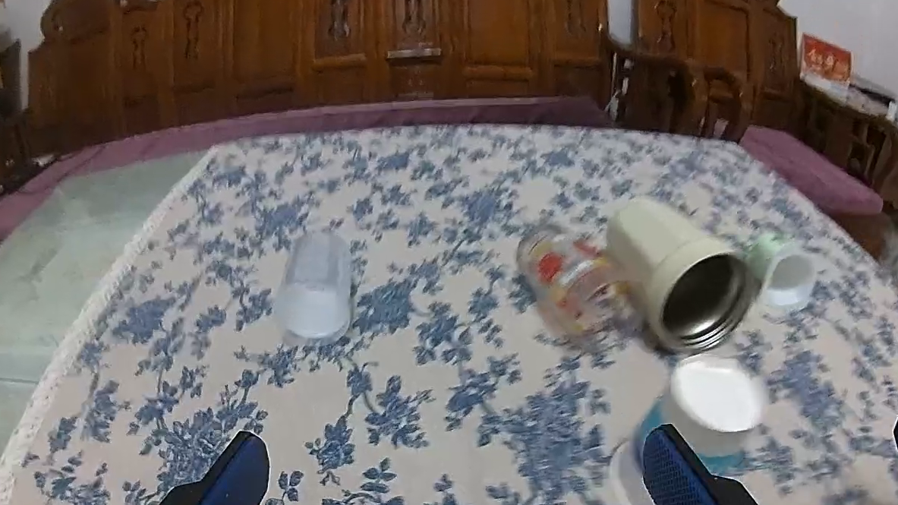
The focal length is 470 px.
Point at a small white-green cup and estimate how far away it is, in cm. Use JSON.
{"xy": [782, 272], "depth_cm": 37.2}
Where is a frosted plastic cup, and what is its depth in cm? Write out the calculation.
Location: (317, 287)
Opposite edges: (280, 286), (351, 286)
Apparent span = 351 - 280 = 71 px
Actual span ≈ 5.4 cm
Depth = focal length · actual span / apparent span = 470 · 5.4 / 71 = 35.7 cm
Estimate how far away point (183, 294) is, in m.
0.391
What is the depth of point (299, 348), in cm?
34.1
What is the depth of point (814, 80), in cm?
124.4
